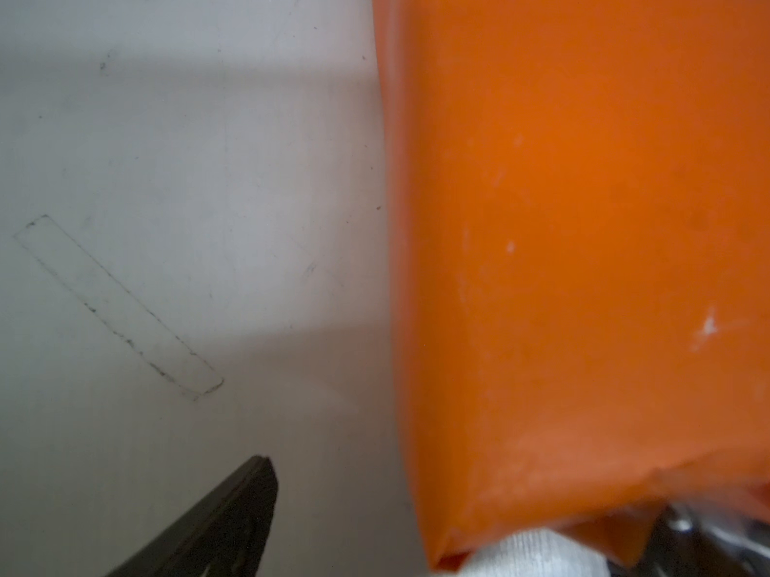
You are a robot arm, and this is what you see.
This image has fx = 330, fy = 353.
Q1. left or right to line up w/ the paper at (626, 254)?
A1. right

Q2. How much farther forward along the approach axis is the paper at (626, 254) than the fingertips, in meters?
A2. 0.011 meters

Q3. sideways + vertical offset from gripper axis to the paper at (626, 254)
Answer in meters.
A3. right by 0.045 meters and up by 0.061 meters

